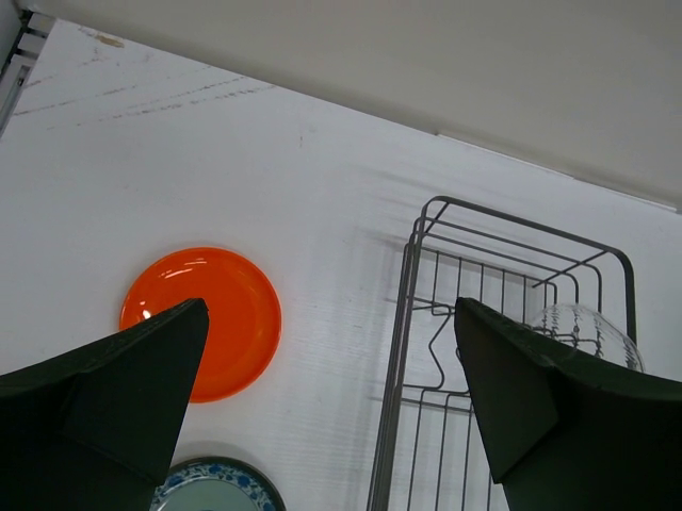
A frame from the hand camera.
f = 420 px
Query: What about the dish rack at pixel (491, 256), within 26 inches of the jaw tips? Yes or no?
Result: yes
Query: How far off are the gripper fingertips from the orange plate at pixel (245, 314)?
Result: 11.9 inches
